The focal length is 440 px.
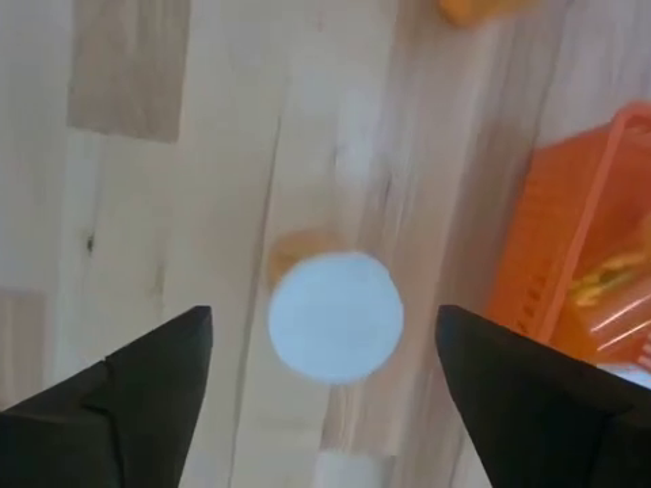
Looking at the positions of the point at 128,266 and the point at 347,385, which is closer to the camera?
the point at 128,266

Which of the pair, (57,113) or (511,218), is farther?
(511,218)

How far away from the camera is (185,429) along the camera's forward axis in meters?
0.084

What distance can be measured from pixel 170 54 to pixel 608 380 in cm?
18.3

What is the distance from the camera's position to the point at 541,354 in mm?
80

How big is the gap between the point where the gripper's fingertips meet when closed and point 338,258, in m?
0.037

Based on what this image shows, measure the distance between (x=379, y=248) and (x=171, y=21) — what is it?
0.135 m

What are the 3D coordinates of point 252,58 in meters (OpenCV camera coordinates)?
(-0.031, -0.079, 0.187)

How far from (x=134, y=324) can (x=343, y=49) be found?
0.156m

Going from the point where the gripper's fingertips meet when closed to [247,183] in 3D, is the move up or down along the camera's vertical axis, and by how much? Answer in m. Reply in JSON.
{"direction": "up", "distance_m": 0.046}

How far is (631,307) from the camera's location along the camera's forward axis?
21.3cm

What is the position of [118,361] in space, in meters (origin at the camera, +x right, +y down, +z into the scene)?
(-0.035, 0.020, 0.071)

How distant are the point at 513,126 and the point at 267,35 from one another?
0.395ft

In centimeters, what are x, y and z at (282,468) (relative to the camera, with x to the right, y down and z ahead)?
(-2.3, 11.8, 22.9)

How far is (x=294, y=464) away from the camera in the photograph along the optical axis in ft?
0.753

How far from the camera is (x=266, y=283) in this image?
0.207 m

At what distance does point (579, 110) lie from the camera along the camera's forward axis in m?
0.220

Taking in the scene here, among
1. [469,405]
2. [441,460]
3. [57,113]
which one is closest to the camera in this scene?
[469,405]

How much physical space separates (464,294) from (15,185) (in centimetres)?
21.5

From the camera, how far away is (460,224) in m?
0.220

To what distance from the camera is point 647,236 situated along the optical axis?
22.4cm

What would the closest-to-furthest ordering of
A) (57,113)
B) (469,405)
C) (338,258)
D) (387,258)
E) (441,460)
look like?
(469,405) → (338,258) → (57,113) → (387,258) → (441,460)

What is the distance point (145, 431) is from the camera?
6.6 cm

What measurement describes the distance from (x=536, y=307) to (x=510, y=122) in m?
0.088

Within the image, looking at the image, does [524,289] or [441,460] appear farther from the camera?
[441,460]

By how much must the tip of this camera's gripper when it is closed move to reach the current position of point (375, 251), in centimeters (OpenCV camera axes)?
(2.4, -1.6, 10.5)

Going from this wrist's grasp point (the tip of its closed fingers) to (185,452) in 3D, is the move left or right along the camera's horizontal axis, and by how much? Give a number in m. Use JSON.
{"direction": "left", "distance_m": 0.027}
